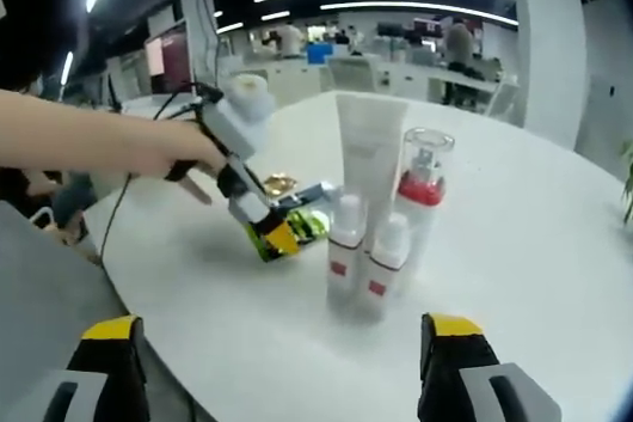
| range to the small white bottle at (349, 213) | 0.193 meters |
| true width of the small white bottle at (349, 213) | 0.026 meters |
